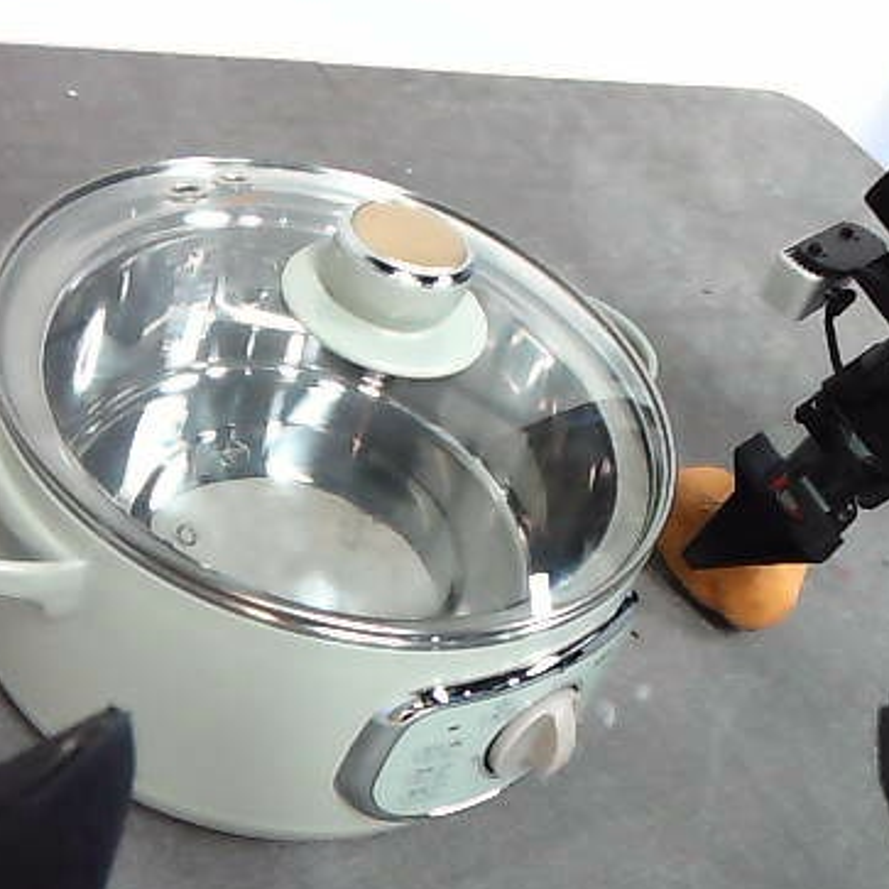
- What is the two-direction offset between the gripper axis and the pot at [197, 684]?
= Left by 91 mm, down by 90 mm.
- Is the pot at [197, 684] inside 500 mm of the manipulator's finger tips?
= Yes.
